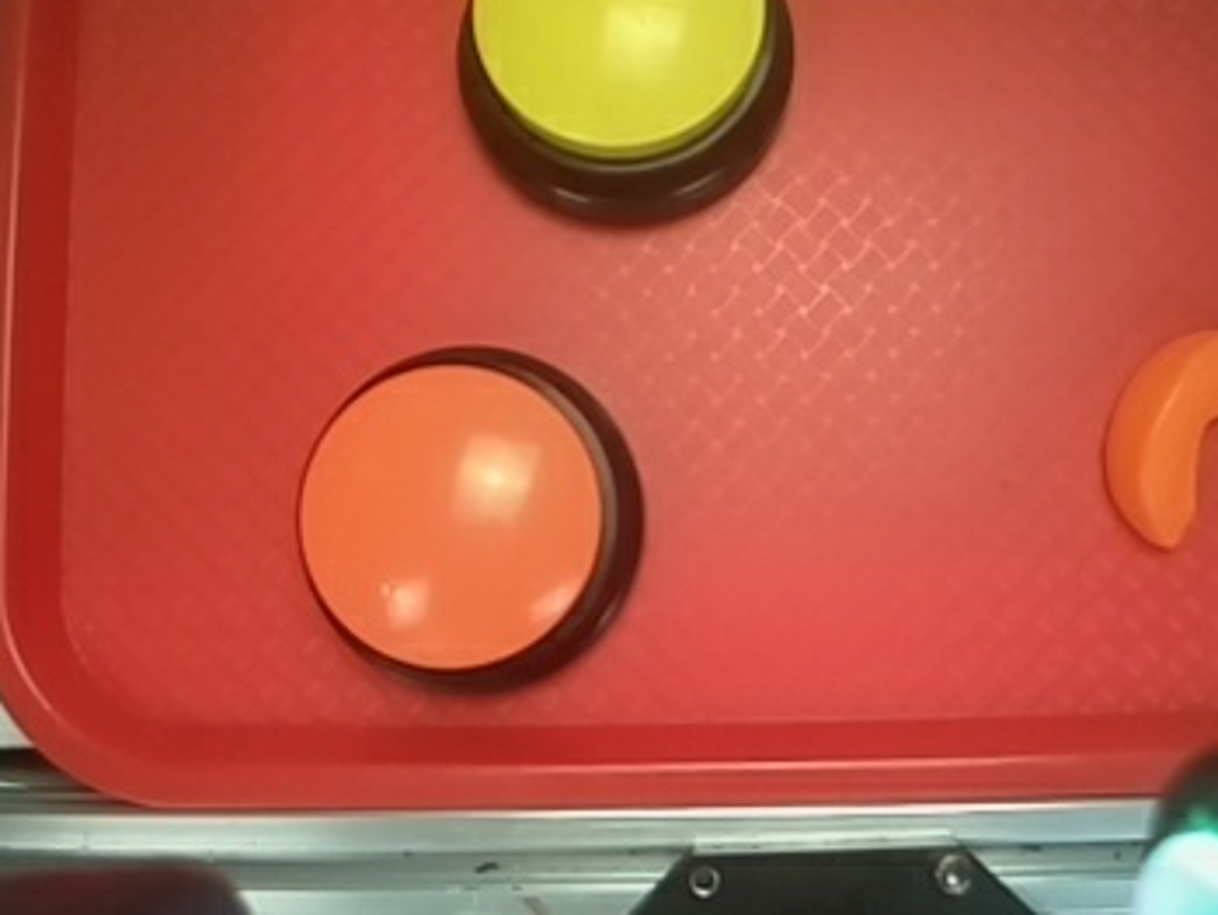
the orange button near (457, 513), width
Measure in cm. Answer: 7.8 cm.
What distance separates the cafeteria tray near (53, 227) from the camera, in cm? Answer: 30.2 cm.
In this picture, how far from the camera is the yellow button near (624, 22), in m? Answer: 0.271 m.
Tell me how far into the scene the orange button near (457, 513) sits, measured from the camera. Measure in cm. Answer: 26.6 cm.
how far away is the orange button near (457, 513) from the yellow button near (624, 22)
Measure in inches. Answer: 4.8 in.
